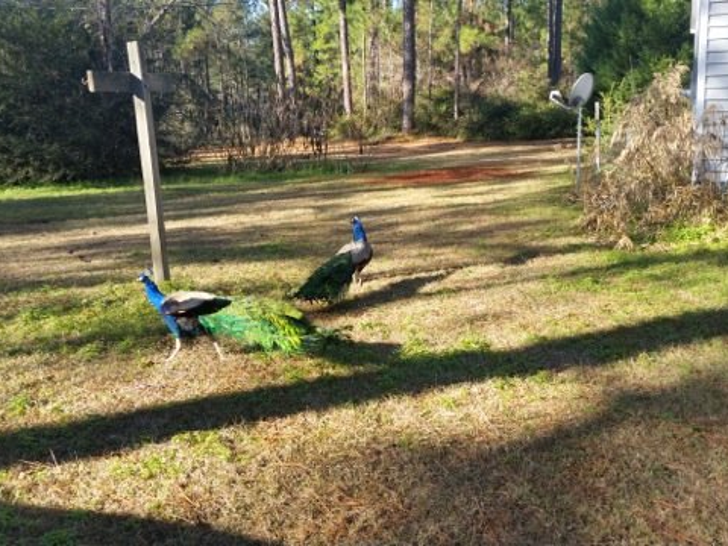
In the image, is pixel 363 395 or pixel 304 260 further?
pixel 304 260

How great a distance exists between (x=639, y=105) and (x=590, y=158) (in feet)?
8.34

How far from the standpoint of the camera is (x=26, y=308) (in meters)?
5.90

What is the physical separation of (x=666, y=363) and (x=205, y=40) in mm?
52795

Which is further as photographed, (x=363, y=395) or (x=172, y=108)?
(x=172, y=108)

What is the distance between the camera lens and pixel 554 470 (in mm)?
3055

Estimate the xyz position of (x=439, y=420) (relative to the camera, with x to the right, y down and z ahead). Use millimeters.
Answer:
(407, 802, 3594)

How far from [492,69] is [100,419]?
35.4m

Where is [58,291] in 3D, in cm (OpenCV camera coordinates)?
(-299, 19, 643)

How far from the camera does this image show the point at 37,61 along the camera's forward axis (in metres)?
17.5

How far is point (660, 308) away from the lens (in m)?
5.21

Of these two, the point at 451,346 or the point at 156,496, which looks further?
the point at 451,346

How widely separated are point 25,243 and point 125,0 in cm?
3499

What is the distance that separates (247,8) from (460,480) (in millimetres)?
58178

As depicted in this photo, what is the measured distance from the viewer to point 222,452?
3.33m

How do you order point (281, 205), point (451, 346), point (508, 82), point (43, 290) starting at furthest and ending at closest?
1. point (508, 82)
2. point (281, 205)
3. point (43, 290)
4. point (451, 346)

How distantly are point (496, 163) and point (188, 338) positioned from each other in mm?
14273

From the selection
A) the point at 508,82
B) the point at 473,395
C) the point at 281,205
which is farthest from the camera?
the point at 508,82

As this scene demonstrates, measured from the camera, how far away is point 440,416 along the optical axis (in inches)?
143

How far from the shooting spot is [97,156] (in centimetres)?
1759

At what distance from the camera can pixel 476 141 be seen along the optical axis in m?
26.8

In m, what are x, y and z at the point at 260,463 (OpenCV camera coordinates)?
(-0.51, 0.93, 3.23)

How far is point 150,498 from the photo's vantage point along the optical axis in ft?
9.72
